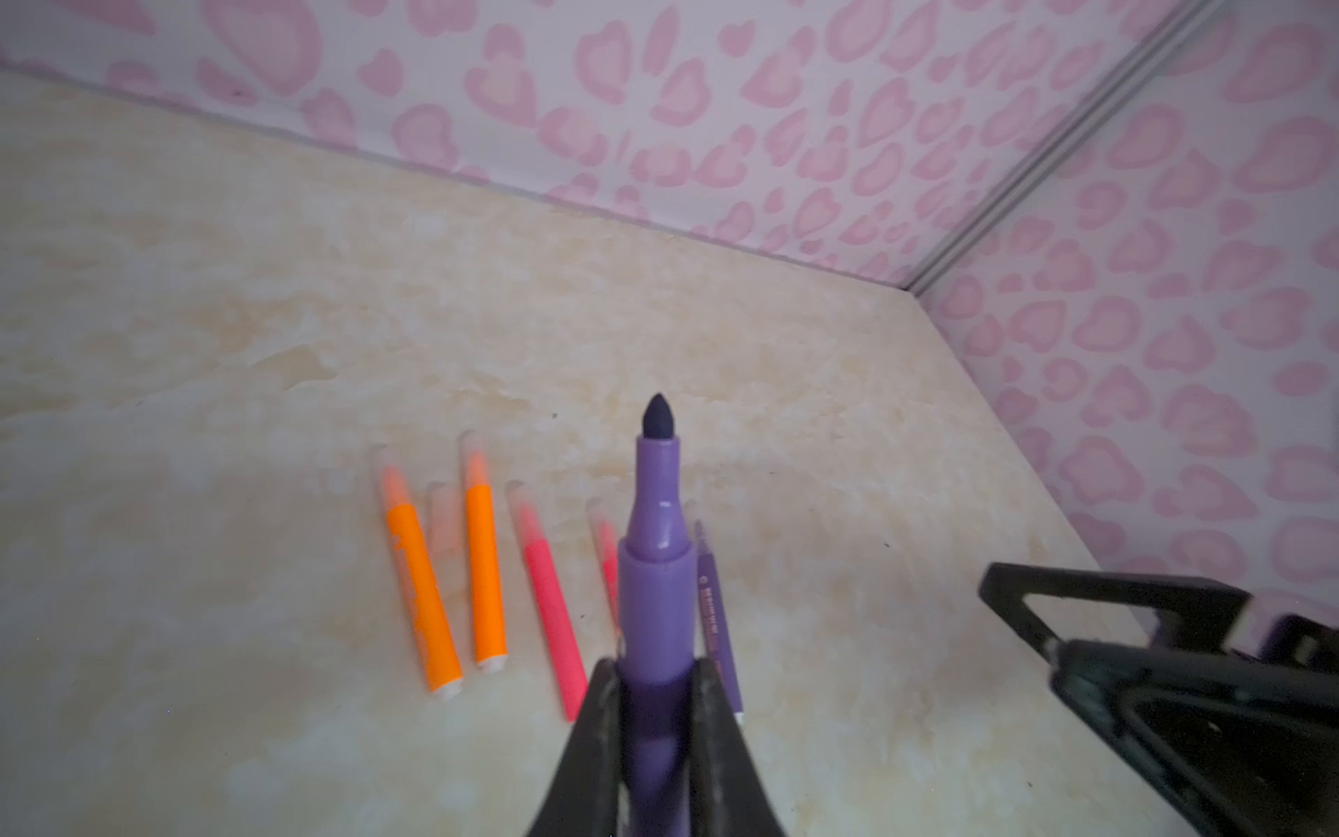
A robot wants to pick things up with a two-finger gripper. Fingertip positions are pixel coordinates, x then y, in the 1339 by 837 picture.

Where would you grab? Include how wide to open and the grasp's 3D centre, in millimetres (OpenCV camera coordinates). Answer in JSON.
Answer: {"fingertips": [[449, 543], [513, 568]], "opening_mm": 39, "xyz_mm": [-100, 76, 277]}

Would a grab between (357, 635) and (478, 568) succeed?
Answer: No

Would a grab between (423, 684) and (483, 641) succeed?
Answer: No

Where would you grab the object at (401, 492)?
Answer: [[377, 587], [450, 561]]

